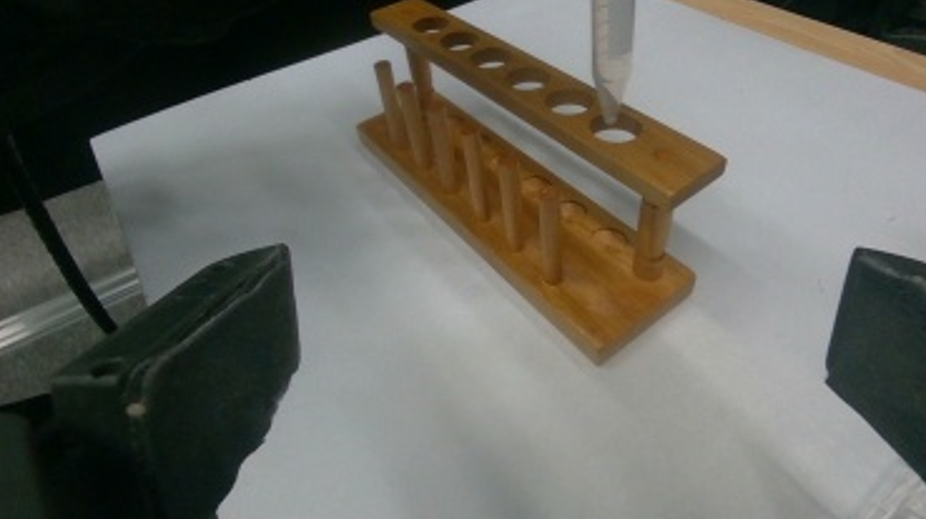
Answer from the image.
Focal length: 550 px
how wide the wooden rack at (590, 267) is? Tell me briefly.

Side to side, the width of the wooden rack at (590, 267) is about 4.0 in.

